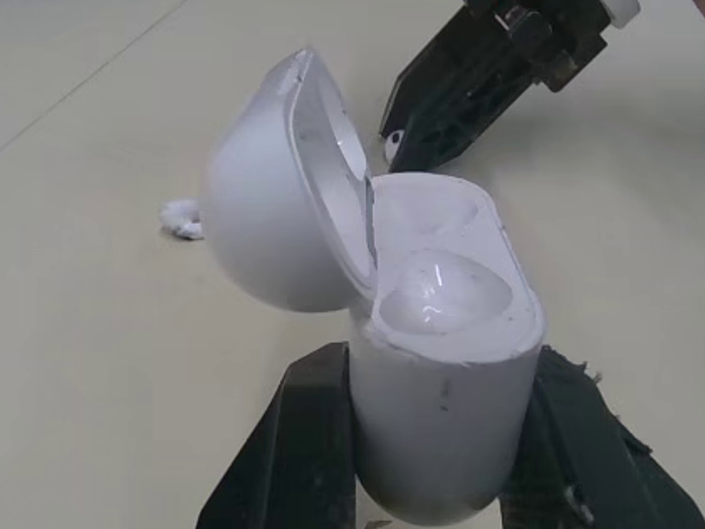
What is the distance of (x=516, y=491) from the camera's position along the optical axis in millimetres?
74

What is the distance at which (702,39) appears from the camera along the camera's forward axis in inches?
17.24

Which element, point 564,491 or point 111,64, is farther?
point 111,64

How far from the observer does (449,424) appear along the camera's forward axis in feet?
0.221

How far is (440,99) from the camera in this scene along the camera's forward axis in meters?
0.252

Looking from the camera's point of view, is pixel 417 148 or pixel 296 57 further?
pixel 417 148

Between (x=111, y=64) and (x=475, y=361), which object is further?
(x=111, y=64)

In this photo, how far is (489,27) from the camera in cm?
23.7

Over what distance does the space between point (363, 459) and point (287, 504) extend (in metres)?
0.016

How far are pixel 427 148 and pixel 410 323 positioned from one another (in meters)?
0.203

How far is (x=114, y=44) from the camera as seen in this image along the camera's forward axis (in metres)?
0.450

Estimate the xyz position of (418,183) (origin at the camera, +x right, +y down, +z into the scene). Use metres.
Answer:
(0.010, -0.012, 0.096)

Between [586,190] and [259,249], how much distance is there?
23.7cm

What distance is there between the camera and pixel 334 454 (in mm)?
64

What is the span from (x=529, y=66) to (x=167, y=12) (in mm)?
347

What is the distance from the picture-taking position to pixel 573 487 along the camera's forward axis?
0.061 metres

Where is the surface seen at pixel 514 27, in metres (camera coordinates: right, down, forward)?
(0.056, -0.081, 0.231)

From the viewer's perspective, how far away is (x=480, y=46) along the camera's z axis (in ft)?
0.788

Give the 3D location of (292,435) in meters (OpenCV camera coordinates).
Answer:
(-0.006, 0.018, 0.067)

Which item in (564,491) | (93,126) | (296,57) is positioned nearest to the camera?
(564,491)

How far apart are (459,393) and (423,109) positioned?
20.4cm

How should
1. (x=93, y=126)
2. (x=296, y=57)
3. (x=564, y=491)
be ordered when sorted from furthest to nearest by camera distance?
(x=93, y=126) > (x=296, y=57) > (x=564, y=491)

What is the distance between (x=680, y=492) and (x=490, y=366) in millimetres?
22
